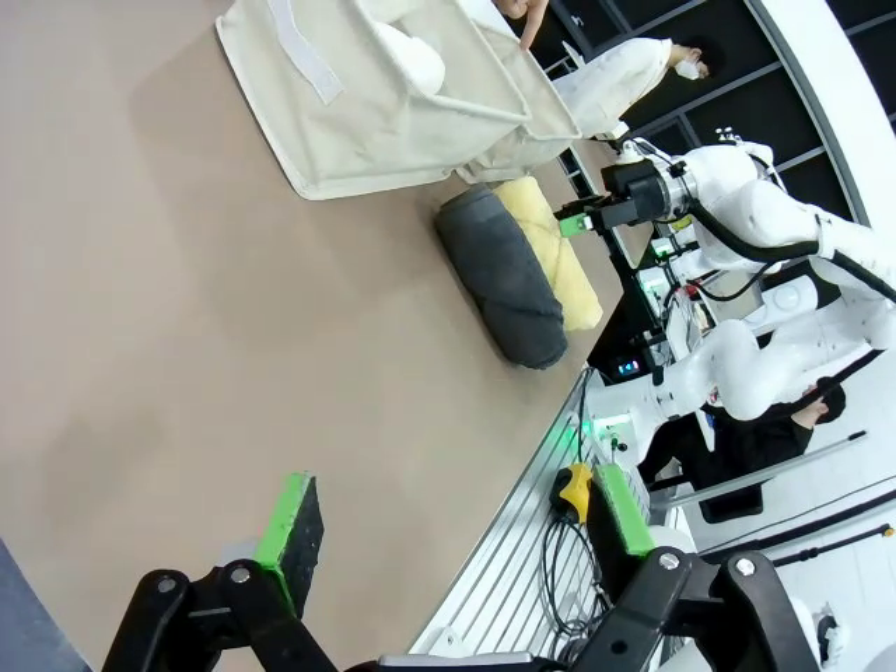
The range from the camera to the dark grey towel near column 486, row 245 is 20 in.
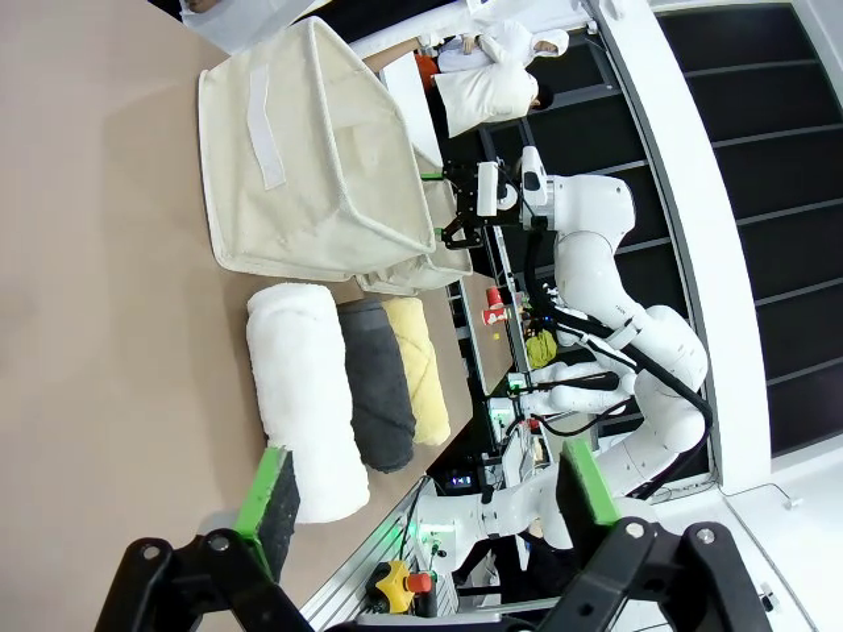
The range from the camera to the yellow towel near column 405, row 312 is 28 in.
